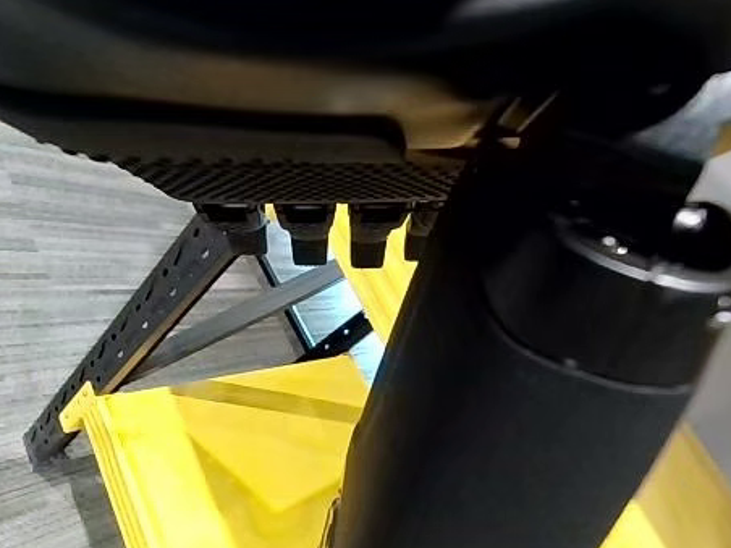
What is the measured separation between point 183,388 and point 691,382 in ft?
1.99

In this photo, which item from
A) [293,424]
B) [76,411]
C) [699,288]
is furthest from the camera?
[293,424]

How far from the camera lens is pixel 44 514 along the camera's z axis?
23.28 inches

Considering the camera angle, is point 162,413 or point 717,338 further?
point 162,413

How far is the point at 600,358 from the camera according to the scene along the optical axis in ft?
0.22

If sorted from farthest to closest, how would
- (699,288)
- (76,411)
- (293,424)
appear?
(293,424)
(76,411)
(699,288)

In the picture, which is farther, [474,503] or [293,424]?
[293,424]

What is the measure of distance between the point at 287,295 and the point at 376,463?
0.50 metres

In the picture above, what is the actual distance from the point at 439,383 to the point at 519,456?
0.052 ft

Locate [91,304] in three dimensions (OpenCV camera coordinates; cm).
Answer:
(-46.6, 5.3, 80.4)

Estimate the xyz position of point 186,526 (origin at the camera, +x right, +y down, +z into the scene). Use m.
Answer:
(-0.192, 0.269, 0.499)

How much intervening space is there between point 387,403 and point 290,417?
0.64 m

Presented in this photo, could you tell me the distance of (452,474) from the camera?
7.7 centimetres

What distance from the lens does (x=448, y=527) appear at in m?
0.08

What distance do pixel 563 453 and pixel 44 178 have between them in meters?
1.05

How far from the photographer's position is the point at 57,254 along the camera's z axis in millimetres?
813

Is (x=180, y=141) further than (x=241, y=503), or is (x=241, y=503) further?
(x=241, y=503)

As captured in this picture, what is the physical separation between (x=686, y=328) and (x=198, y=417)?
0.60 m

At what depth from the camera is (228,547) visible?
0.52m

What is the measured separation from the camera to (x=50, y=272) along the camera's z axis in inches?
30.93

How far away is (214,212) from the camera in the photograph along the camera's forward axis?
4.86 inches

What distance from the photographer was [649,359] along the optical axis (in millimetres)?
66

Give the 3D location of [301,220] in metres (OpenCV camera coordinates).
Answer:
(-0.017, -0.014, 0.126)
